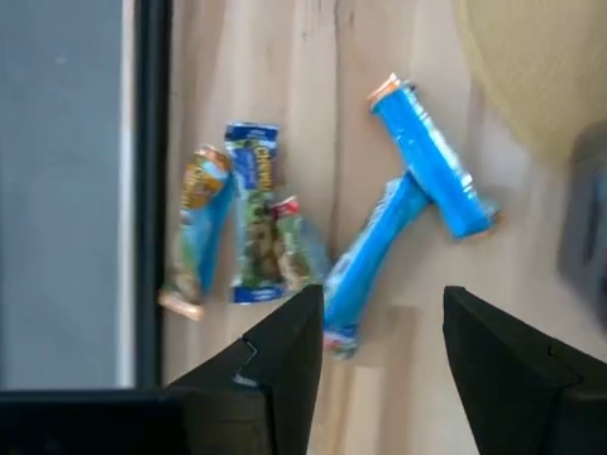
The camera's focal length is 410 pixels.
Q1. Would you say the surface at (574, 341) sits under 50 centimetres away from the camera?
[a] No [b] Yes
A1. [b]

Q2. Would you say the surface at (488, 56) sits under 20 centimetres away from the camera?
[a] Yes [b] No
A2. [b]

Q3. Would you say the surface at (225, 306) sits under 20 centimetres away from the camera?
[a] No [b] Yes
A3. [a]

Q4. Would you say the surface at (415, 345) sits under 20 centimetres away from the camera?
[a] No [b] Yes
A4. [a]

